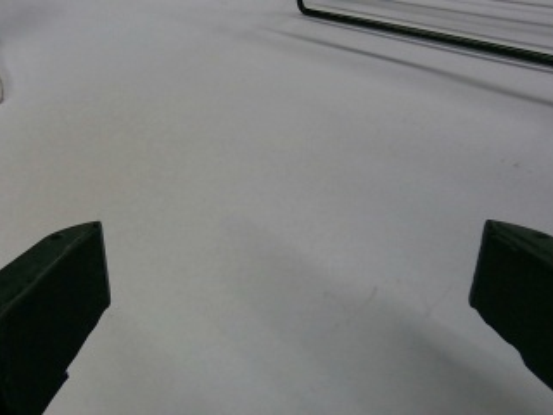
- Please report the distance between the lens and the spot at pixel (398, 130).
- The picture puts the spot at pixel (398, 130) at a depth of 7.2 inches.
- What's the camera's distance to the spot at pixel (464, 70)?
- The estimated depth of the spot at pixel (464, 70) from the camera is 7.8 inches.
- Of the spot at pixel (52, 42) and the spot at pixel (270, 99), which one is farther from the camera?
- Of the spot at pixel (270, 99) and the spot at pixel (52, 42), the camera is farther from the spot at pixel (52, 42).
